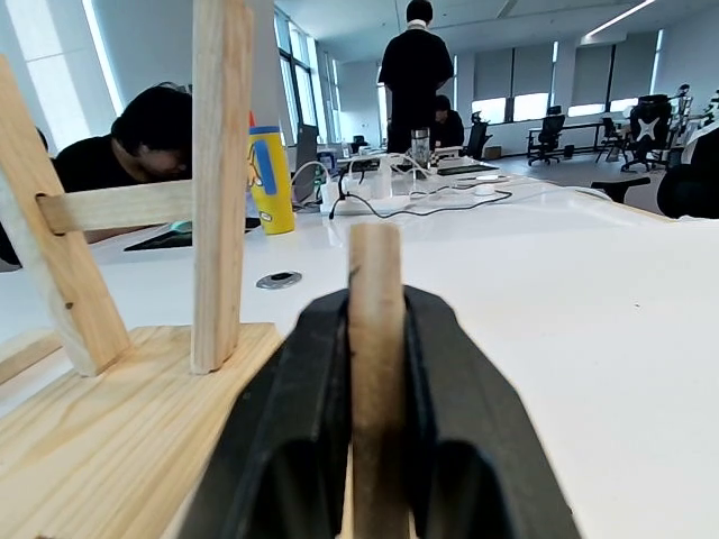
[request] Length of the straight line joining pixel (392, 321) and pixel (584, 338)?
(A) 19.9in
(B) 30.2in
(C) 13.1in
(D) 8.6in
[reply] D
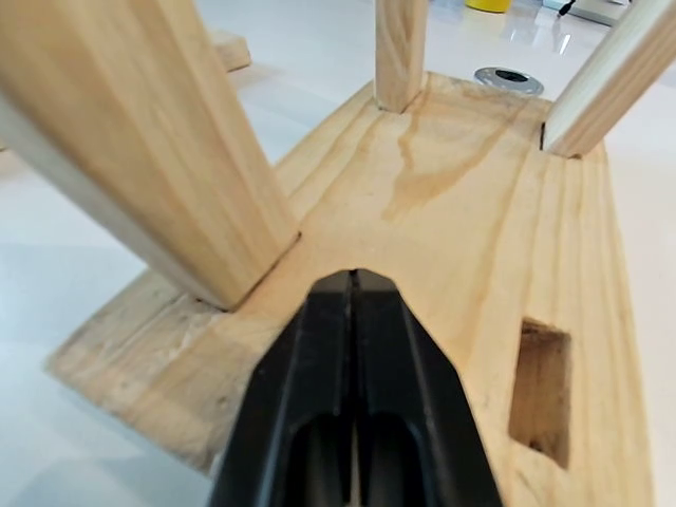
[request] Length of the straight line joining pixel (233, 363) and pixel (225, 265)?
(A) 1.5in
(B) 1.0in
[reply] B
